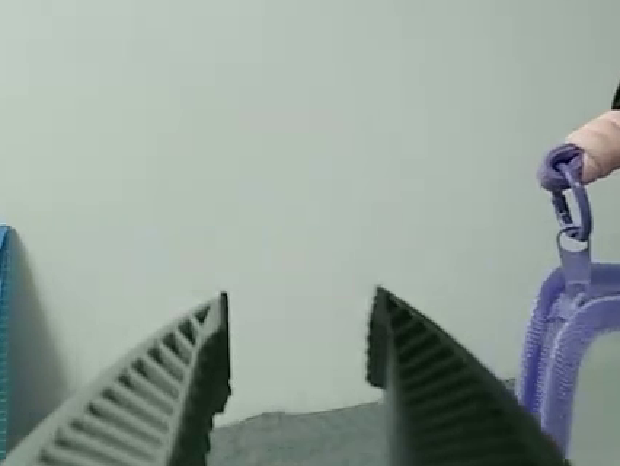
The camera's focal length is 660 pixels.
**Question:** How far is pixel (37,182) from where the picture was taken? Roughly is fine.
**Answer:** 52 cm

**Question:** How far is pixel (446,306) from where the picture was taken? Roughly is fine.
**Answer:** 55 cm

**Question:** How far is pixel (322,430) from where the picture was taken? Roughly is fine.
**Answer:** 55 cm

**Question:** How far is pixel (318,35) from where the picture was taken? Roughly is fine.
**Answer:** 49 cm

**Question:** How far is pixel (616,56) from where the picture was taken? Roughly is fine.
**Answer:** 49 cm

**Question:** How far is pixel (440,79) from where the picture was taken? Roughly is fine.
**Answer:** 50 cm

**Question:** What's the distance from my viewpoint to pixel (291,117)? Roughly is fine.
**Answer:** 50 cm

